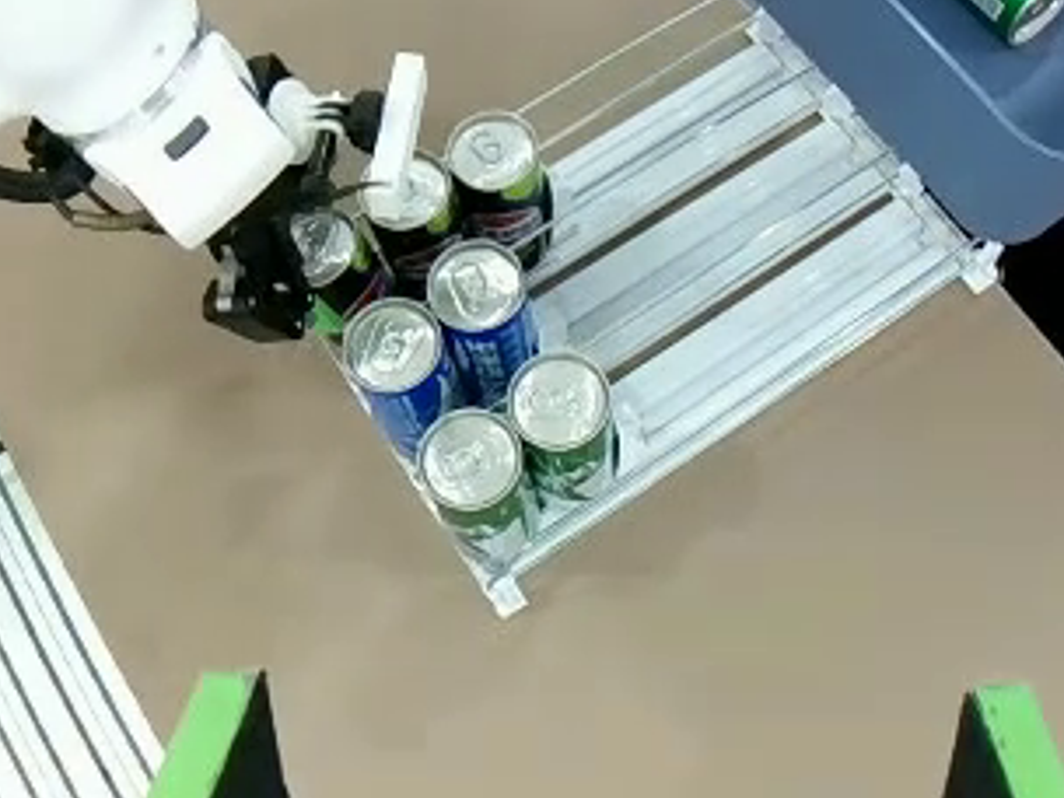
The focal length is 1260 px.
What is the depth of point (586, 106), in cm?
84.4
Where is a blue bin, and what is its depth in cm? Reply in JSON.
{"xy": [1009, 134], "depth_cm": 56.3}
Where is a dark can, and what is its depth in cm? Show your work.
Location: (474, 292)
Endpoints: (447, 337), (528, 304)
Apparent size = √((528 − 447)² + (337 − 304)²) = 87 px
Real size ≈ 4.4 cm
Distance = focal length × real size / apparent size = 1260 × 4.4 / 87 = 63.7 cm
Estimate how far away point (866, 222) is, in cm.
79.9
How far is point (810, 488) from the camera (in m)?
0.745
